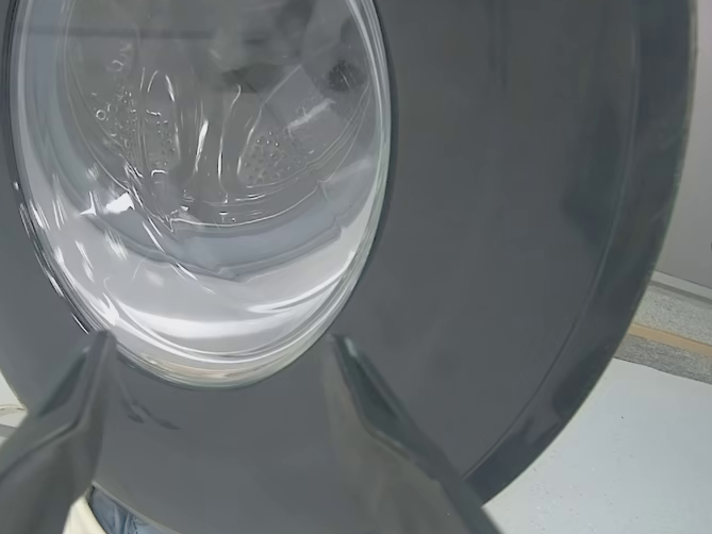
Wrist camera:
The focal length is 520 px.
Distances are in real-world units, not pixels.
Estimate the distance that separates point column 651, row 366 and point column 560, row 487.
Answer:
approximately 29.7 inches
Camera distance of point column 578, row 482?
Answer:
approximately 38.9 inches
Determine whether point column 664, row 457 or point column 651, row 366 is closer to the camera.
Answer:
point column 664, row 457
How far is point column 688, row 441 from where the picture was taken?
Answer:
approximately 50.6 inches
Kindly provide the distance between point column 578, row 482 and point column 664, row 457.
Answer:
approximately 11.9 inches
